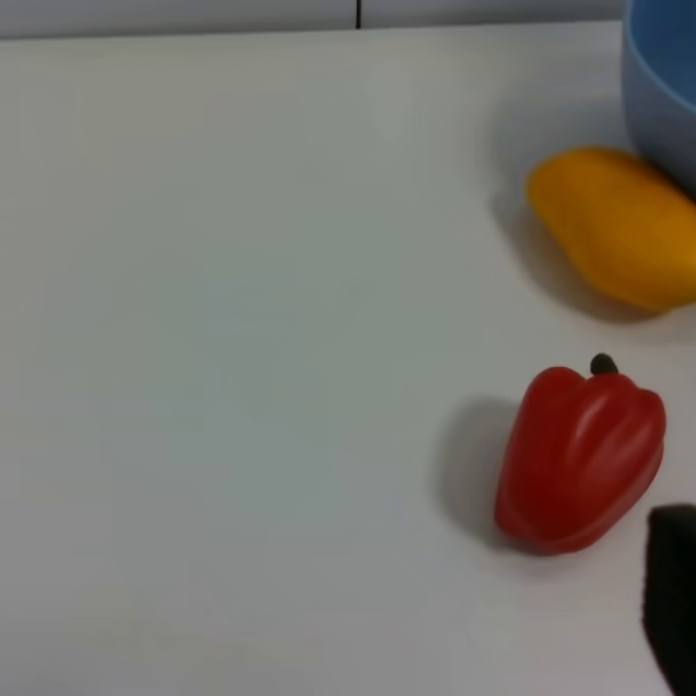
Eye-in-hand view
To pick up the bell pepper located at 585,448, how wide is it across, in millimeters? It measures about 51 mm.
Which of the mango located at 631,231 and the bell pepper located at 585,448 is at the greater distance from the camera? I think the mango.
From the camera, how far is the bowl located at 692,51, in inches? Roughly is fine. Looks like 19 in.
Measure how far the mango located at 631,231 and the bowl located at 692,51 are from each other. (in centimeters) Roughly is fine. Best guess: 16 cm.
